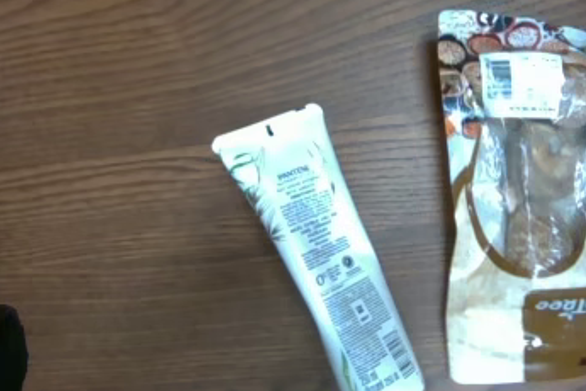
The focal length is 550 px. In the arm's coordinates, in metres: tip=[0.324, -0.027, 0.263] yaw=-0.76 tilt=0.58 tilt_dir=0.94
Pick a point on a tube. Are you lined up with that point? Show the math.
Tube: pixel (279, 158)
Where the gripper would land: (337, 246)
Gap right in the image ≈ -0.036 m
Gap up in the image ≈ 0.054 m
Image right, in the arm's axes = (cos(yaw), sin(yaw)) = (cos(-0.76), sin(-0.76)) = (0.725, -0.689)
Image up, in the arm's axes = (-sin(yaw), cos(yaw)) = (0.689, 0.725)
Move = gap right × image right + gap up × image up = -0.036 × (0.725, -0.689) + 0.054 × (0.689, 0.725) = (0.011, 0.064) m
Goal = tip + move = (0.324, -0.027) + (0.011, 0.064) = (0.335, 0.037) m
Distance to move = √(0.011² + 0.064²) = 0.065 m
Lined up (within 0.02 m)? 0.065 ≥ 0.02, so no
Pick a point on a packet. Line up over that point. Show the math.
Packet: pixel (573, 237)
Where the gripper would land: (337, 246)
Gap right in the image ≈ 0.144 m
Gap up in the image ≈ 0.008 m
Image right, in the arm's axes = (cos(yaw), sin(yaw)) = (cos(-0.76), sin(-0.76)) = (0.725, -0.689)
Image up, in the arm's axes = (-sin(yaw), cos(yaw)) = (0.689, 0.725)
Move = gap right × image right + gap up × image up = 0.144 × (0.725, -0.689) + 0.008 × (0.689, 0.725) = (0.110, -0.093) m
Goal = tip + move = (0.324, -0.027) + (0.110, -0.093) = (0.434, -0.120) m
Distance to move = √(0.110² + (-0.093)²) = 0.144 m
Lined up to begin with (within 0.02 m)? 0.144 ≥ 0.02, so no
